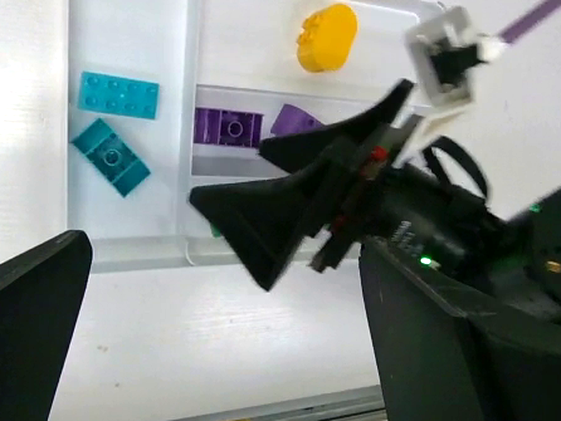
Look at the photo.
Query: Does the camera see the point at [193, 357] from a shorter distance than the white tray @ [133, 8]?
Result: no
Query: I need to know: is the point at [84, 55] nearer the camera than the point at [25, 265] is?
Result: no
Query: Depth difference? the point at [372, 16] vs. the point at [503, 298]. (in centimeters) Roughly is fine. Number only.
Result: 28
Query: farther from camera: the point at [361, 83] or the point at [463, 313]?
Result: point at [361, 83]
